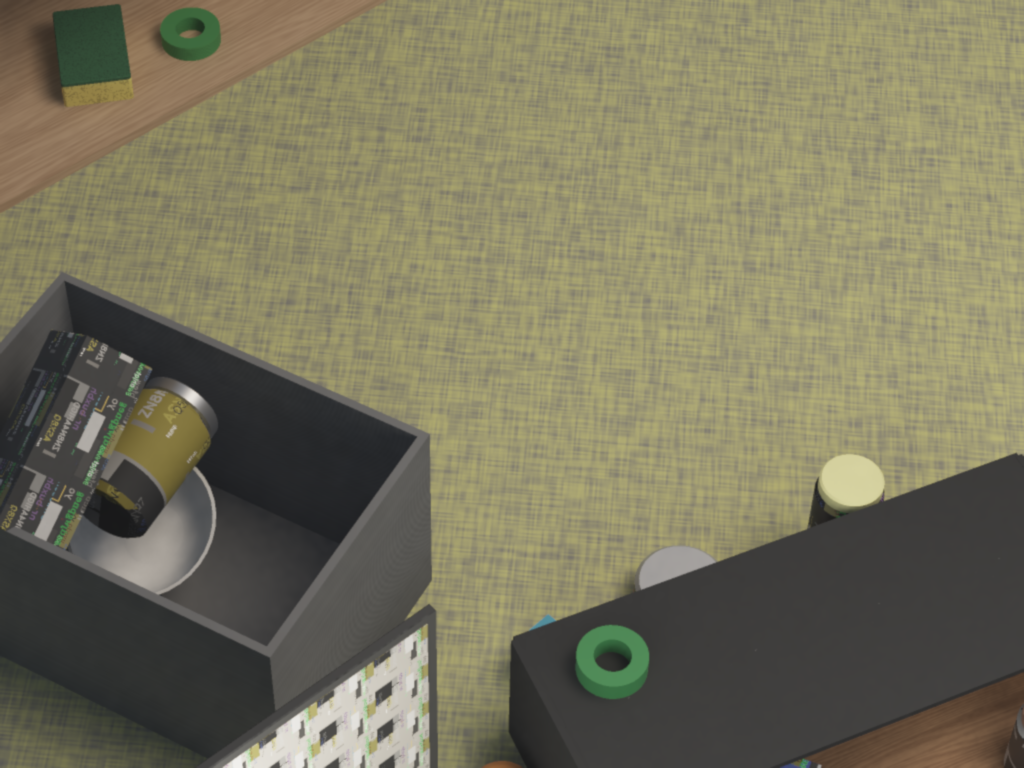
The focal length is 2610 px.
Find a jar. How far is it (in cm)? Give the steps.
Location: (151, 457)
Edges: (118, 536), (190, 388)
Span in the image = √((190 - 118)² + (536 - 388)²) = 165 px
Physical span ≈ 14.4 cm
Depth = focal length · physical span / span in the image = 2610 · 14.4 / 165 = 227.8 cm
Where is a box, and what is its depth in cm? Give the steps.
Location: (64, 433)
Edges: (16, 526), (103, 344)
Span in the image = √((103 - 16)² + (526 - 344)²) = 202 px
Physical span ≈ 16.8 cm
Depth = focal length · physical span / span in the image = 2610 · 16.8 / 202 = 217.1 cm
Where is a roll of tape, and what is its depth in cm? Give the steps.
Location: (607, 679)
Edges: (612, 625), (612, 698)
Span in the image = 698 - 625 = 73 px
Physical span ≈ 6.4 cm
Depth = focal length · physical span / span in the image = 2610 · 6.4 / 73 = 228.8 cm
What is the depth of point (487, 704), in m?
2.325
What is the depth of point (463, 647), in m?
2.363
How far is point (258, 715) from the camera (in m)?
2.176
